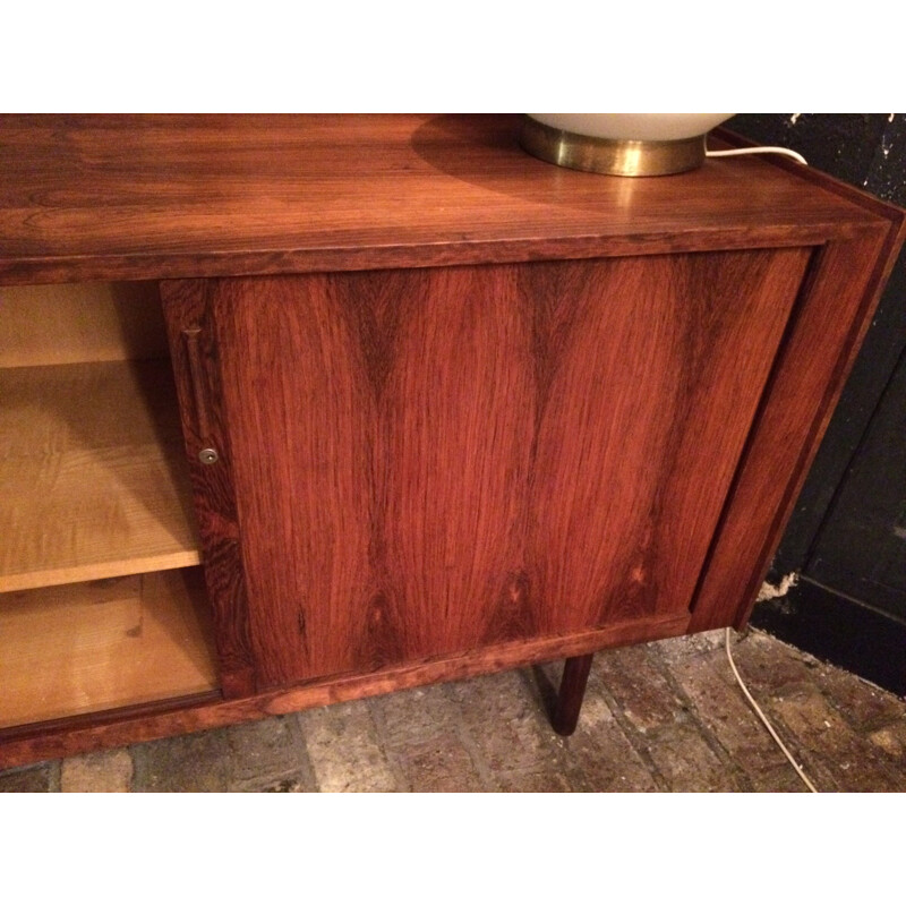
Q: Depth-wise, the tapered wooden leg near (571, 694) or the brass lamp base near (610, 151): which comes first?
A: the brass lamp base
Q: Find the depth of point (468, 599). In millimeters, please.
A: 1318 mm
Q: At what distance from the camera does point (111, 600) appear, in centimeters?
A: 143.5 cm
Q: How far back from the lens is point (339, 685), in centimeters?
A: 132.0 cm
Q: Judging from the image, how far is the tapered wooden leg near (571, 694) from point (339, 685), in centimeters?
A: 40.9 cm
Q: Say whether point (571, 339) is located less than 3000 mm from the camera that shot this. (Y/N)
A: Y
